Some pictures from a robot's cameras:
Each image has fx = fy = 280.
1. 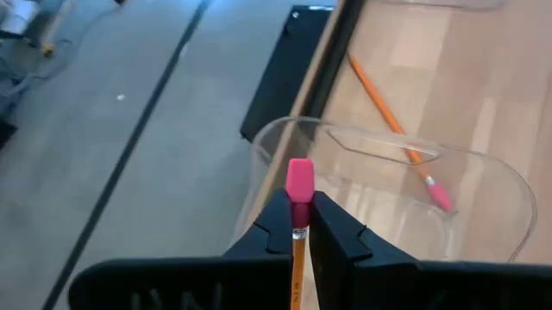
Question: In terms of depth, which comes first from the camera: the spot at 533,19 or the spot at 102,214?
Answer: the spot at 533,19

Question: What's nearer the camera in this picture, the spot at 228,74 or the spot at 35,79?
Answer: the spot at 228,74

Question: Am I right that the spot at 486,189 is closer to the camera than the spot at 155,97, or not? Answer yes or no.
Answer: yes

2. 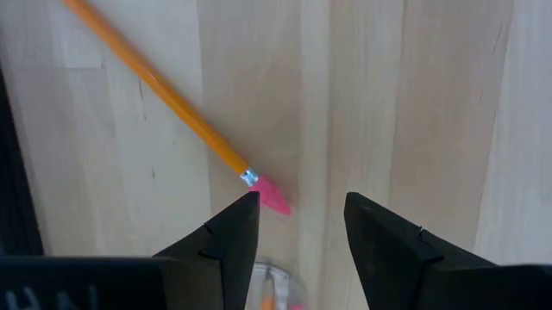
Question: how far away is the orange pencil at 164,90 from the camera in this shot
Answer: about 0.13 m

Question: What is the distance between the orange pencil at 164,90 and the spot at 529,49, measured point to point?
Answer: about 0.17 m

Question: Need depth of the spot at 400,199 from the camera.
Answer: about 0.15 m

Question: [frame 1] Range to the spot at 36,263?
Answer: about 1.49 m

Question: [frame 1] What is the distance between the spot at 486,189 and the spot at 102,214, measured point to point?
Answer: about 1.67 m

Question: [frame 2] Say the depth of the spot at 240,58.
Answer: about 0.13 m

